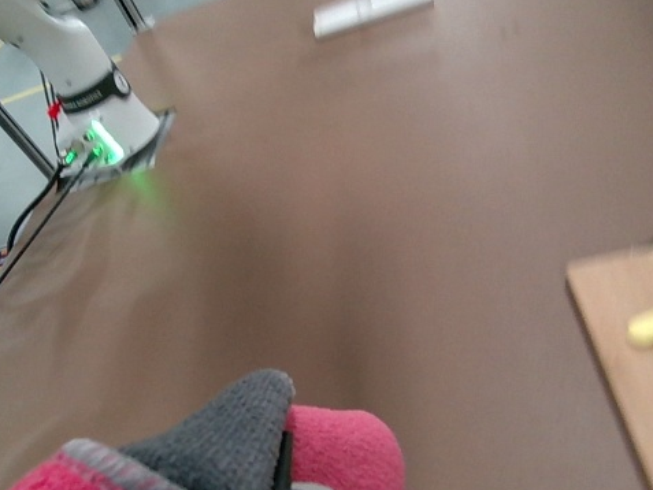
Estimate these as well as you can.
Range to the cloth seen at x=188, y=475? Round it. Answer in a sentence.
I'd estimate 0.11 metres.
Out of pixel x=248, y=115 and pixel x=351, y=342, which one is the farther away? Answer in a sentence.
That's pixel x=248, y=115.
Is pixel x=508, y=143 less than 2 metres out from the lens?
Yep
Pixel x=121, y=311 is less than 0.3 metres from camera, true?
Nope
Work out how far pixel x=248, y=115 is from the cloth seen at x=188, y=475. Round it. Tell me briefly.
Around 0.90 metres.
